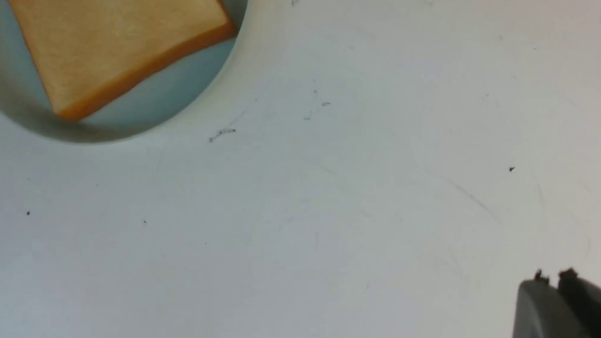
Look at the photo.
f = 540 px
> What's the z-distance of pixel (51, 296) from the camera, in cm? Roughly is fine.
34
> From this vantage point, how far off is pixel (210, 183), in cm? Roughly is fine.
33
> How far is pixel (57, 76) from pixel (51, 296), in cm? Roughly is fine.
13
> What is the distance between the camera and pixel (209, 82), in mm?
331
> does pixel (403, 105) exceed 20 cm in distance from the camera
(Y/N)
Y
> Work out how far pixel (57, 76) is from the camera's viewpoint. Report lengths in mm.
332
